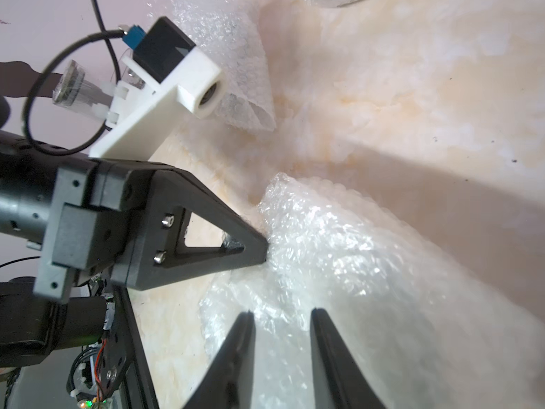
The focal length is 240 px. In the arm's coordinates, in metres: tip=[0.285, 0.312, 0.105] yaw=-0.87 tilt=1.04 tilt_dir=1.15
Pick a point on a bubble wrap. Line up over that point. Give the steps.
Bubble wrap: pixel (214, 15)
Where the gripper would land: (363, 319)
Offset right in the picture ≈ -0.093 m
Offset up in the picture ≈ 0.274 m
Picture right, in the arm's axes = (cos(yaw), sin(yaw)) = (cos(-0.87), sin(-0.87)) = (0.645, -0.764)
Picture up, in the arm's axes = (-sin(yaw), cos(yaw)) = (0.764, 0.645)
Move = offset right × picture right + offset up × picture up = -0.093 × (0.645, -0.764) + 0.274 × (0.764, 0.645) = (0.149, 0.248) m
Target = tip + move = (0.285, 0.312) + (0.149, 0.248) = (0.434, 0.560) m
Distance to move = √(0.149² + 0.248²) = 0.289 m
Lined up already (within 0.02 m)? 0.289 ≥ 0.02, so no
